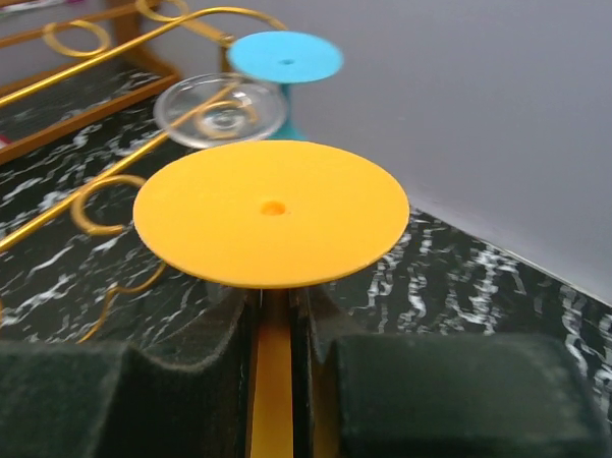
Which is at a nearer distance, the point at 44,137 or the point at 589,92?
the point at 589,92

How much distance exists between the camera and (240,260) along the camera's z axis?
9.4cm

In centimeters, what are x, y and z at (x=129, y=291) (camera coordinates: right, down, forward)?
(-22.5, 8.0, 50.7)

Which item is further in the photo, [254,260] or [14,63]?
[14,63]

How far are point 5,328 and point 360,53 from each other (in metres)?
0.591

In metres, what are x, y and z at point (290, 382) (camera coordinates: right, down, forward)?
(-0.004, 0.041, 0.107)

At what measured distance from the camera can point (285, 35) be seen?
29.0 centimetres

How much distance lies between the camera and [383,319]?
0.535 meters

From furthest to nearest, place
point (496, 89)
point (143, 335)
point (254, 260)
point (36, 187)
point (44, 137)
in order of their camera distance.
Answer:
1. point (44, 137)
2. point (36, 187)
3. point (496, 89)
4. point (143, 335)
5. point (254, 260)

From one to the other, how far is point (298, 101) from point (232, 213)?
63.7 cm

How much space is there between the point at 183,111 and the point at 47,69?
70.0 cm

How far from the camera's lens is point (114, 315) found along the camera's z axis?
1.592ft

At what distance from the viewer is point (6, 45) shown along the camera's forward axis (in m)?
0.630

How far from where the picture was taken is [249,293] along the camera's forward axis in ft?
0.365

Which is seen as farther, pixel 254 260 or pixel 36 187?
pixel 36 187

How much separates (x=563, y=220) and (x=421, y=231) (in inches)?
8.01

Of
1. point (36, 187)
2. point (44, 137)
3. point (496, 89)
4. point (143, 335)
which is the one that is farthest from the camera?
point (44, 137)

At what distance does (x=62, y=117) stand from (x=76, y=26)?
0.586 feet

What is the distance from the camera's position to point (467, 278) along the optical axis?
1.964 feet

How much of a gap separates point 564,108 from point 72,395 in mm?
609

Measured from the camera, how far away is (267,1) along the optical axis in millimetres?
629

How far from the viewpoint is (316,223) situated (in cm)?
10.5

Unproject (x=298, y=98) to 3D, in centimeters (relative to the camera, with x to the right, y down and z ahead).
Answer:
(-1.3, -22.9, 70.2)
